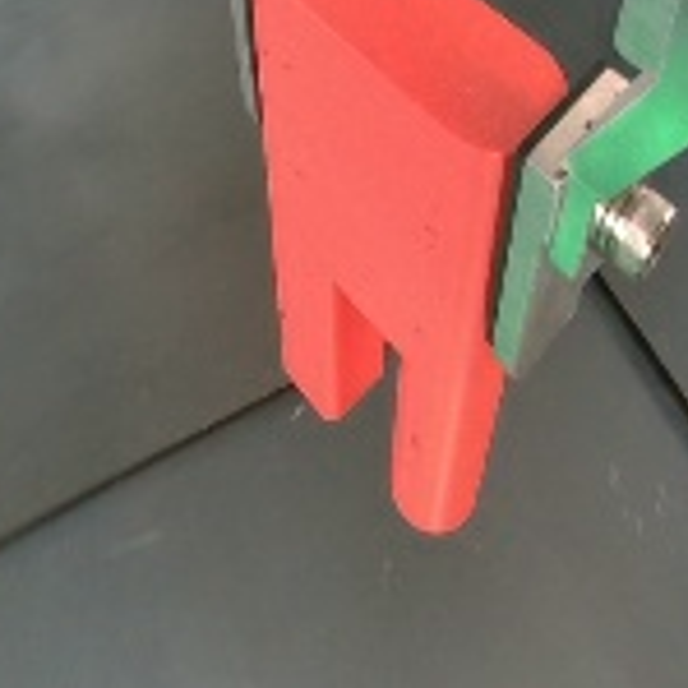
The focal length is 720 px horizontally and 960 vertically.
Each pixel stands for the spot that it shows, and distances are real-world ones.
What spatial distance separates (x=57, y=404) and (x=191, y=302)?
0.239 ft

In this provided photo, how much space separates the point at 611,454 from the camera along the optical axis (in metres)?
0.374

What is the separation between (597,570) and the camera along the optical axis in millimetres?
346

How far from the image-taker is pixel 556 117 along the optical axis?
0.367 feet

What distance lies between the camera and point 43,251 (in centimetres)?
33.7

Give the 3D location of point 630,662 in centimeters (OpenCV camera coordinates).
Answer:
(13.1, 10.9, 32.6)

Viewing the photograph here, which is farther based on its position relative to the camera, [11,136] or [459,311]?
[11,136]

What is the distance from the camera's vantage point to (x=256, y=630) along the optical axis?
33.4 centimetres

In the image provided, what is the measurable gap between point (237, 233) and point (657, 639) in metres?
0.249

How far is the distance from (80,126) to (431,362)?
24.7 centimetres

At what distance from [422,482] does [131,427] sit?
22.2 cm

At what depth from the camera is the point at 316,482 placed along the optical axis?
1.209 ft

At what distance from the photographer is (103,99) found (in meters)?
0.337

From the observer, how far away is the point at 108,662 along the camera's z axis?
328 mm

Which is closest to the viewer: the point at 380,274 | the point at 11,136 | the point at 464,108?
the point at 464,108

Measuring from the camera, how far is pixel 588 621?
1.098 ft

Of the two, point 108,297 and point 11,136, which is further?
point 108,297

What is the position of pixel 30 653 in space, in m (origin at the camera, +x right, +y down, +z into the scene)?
(-0.143, 0.106, 0.330)

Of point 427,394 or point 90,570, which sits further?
point 90,570

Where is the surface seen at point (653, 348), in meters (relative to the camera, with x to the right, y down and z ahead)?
(0.171, 0.002, 0.393)

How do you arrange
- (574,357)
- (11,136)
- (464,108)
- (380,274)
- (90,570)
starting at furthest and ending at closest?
(574,357) > (90,570) > (11,136) > (380,274) > (464,108)

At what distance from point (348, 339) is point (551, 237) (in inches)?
3.09

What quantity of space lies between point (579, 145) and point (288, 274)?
88 millimetres
